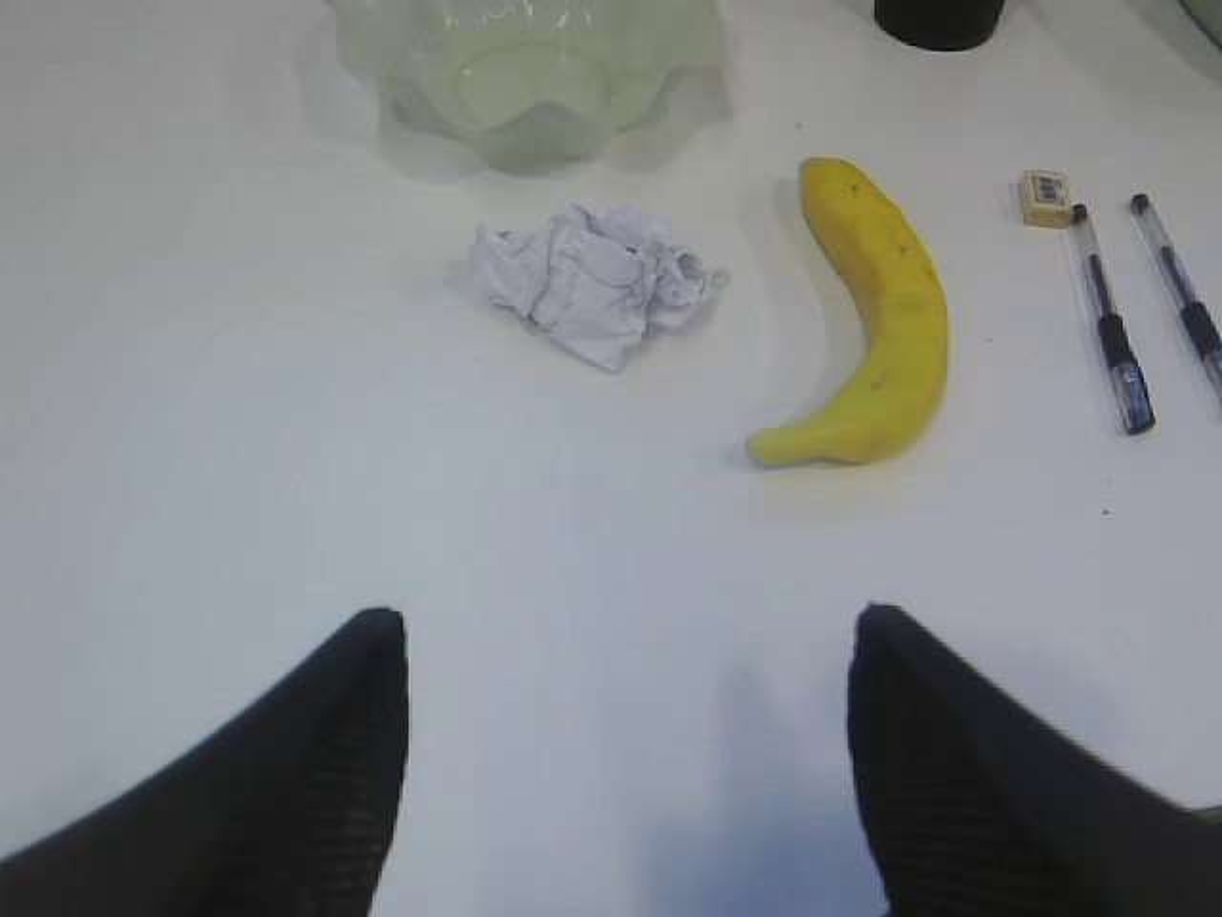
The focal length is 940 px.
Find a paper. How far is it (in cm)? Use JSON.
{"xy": [600, 277], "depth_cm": 42.9}
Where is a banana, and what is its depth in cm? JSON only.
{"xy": [884, 405], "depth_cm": 38.7}
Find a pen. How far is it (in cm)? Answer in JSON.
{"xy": [1127, 377], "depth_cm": 43.4}
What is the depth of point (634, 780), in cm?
32.9
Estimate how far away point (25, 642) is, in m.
0.352
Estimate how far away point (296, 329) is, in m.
0.447
